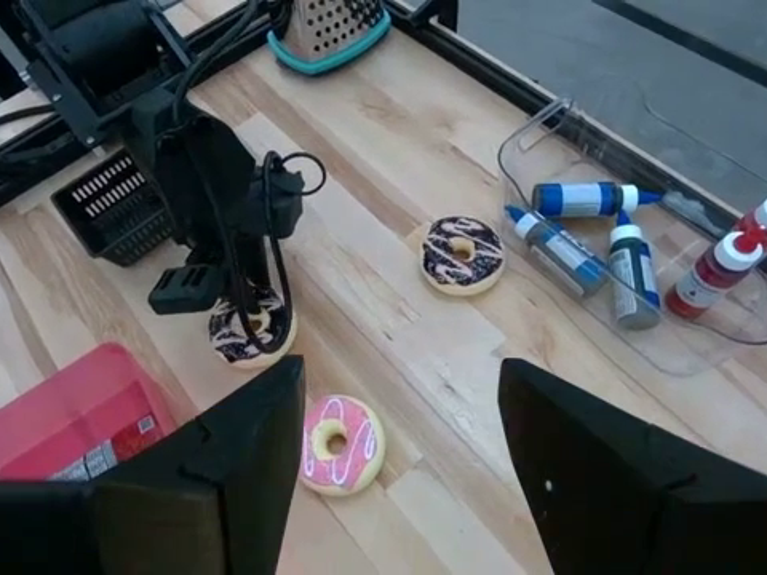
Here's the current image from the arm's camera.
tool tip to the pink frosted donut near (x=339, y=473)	33.5 centimetres
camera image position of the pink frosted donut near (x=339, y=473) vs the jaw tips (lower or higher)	lower
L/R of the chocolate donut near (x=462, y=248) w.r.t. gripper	right
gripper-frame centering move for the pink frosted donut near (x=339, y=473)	2.4 centimetres to the left, 22.9 centimetres down
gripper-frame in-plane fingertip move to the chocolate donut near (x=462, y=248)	9.4 centimetres to the right, 8.6 centimetres down
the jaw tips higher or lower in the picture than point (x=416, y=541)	higher
